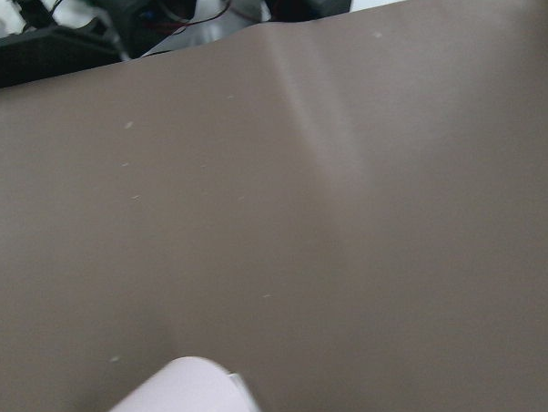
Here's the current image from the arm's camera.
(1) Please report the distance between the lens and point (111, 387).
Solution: ~35.9 cm
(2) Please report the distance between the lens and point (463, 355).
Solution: ~34.8 cm
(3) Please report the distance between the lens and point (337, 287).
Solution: ~37.0 cm
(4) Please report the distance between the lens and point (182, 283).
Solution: ~38.0 cm
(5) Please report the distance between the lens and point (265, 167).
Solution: ~40.6 cm
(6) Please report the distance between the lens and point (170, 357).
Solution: ~36.2 cm
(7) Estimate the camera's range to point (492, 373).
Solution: ~34.3 cm
